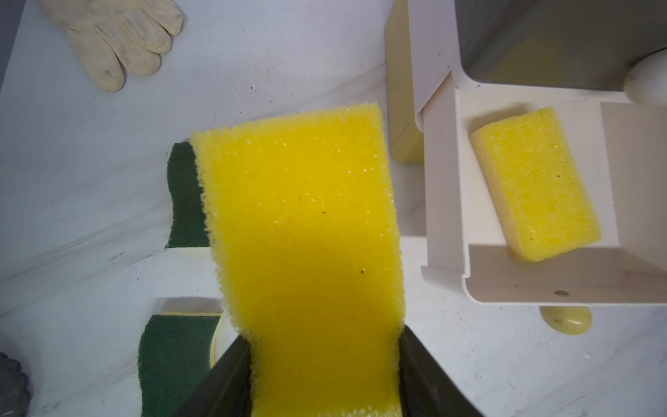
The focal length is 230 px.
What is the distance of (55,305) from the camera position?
0.25 meters

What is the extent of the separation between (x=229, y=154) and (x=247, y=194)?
1.4 cm

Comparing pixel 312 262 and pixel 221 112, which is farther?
pixel 221 112

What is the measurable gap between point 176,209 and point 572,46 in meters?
0.33

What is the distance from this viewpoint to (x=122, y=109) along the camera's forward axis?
288mm

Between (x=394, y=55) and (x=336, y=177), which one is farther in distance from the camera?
(x=394, y=55)

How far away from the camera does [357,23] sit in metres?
0.34

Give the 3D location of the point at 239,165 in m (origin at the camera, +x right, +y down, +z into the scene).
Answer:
(-0.030, -0.013, 0.080)

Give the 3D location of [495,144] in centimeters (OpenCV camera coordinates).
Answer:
(14.5, -4.9, 20.2)

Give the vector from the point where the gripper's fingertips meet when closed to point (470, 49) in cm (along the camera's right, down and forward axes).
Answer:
(9.1, -14.3, 5.4)

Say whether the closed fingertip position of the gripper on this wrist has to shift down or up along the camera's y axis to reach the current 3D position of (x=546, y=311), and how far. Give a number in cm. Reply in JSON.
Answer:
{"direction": "down", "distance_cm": 2.8}

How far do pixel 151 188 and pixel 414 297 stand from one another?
1.079 feet

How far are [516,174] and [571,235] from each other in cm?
6.5

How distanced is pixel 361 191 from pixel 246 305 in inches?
2.15

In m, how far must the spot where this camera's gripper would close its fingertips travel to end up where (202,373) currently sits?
0.20

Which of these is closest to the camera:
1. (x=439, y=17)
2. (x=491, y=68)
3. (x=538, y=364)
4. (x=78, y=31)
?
(x=491, y=68)

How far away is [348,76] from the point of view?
0.32 meters

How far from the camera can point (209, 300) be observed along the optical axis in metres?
0.26

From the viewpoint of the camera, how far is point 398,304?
0.08 meters

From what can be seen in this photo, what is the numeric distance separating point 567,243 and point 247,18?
0.43 m

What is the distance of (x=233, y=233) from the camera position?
0.266ft

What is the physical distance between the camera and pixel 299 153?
8.1 centimetres

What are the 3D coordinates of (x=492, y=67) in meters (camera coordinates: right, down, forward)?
(0.102, -0.079, 0.144)

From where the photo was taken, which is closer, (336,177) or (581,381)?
(336,177)

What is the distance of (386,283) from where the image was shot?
83mm

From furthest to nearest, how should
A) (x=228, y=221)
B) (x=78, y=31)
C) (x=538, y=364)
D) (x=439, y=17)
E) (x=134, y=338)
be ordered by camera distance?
(x=78, y=31) > (x=538, y=364) > (x=134, y=338) > (x=439, y=17) > (x=228, y=221)

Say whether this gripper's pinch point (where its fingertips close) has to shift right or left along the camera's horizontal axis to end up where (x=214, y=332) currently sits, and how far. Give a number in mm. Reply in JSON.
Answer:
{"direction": "left", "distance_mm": 115}
